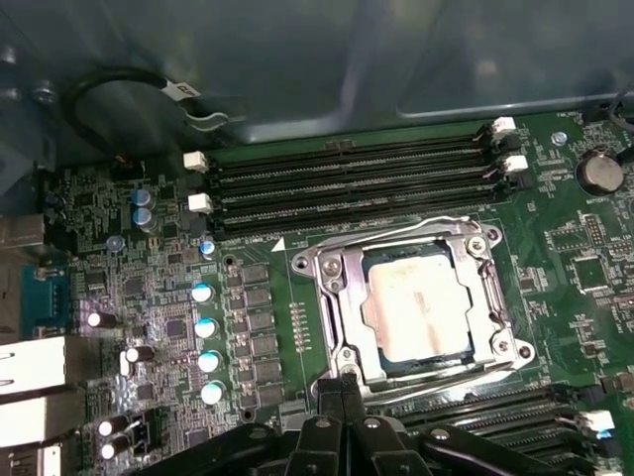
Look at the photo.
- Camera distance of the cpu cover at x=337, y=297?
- 6.8 inches
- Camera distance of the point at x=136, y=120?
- 6.4 inches
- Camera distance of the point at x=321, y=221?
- 7.3 inches
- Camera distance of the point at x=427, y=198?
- 7.5 inches
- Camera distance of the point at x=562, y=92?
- 7.8 inches
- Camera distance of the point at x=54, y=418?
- 5.4 inches
